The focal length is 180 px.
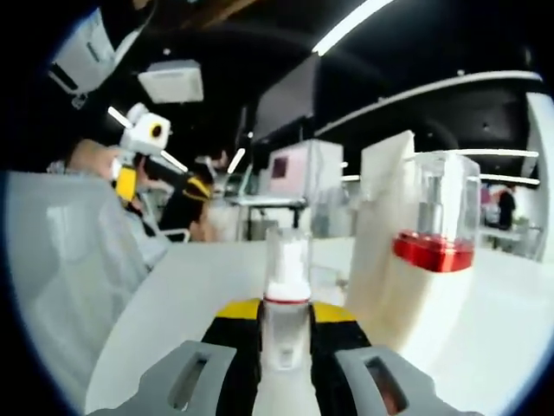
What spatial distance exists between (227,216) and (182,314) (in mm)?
1619

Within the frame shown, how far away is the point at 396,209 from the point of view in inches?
3.59

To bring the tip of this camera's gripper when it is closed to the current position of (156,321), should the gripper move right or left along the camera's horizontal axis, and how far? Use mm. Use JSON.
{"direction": "left", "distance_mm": 160}

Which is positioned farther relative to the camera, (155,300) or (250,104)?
(250,104)

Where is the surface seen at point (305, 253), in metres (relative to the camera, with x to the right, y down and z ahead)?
(0.011, 0.021, 0.108)

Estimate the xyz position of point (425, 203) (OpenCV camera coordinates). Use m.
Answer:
(0.064, -0.007, 0.068)

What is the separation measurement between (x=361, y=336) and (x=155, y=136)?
13.31 inches

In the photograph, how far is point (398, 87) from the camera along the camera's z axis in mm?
1980

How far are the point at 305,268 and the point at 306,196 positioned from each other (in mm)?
614

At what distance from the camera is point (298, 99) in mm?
622

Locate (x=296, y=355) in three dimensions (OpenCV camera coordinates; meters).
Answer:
(0.006, 0.093, 0.099)

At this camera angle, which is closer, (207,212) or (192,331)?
(192,331)

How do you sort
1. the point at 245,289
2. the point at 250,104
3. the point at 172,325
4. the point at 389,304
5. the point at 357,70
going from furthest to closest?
the point at 250,104, the point at 357,70, the point at 245,289, the point at 172,325, the point at 389,304

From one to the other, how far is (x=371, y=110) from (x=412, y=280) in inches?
146.34

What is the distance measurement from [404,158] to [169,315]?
0.267 m

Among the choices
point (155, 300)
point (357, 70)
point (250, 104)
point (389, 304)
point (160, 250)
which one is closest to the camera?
point (389, 304)

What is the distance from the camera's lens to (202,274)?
0.293m

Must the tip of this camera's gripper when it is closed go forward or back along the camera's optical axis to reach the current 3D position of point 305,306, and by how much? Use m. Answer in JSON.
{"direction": "back", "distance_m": 0.029}

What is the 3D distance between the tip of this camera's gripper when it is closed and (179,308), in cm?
16.6

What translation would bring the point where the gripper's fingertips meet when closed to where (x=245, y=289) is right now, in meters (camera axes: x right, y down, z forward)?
(-0.076, 0.055, 0.132)

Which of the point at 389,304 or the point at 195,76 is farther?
the point at 195,76

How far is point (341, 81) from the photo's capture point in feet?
7.258

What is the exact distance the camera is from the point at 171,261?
1.081 ft

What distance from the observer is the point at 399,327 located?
0.062m

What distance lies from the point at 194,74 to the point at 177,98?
678mm

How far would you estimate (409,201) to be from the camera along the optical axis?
0.081 meters

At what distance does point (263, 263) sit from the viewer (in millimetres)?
379
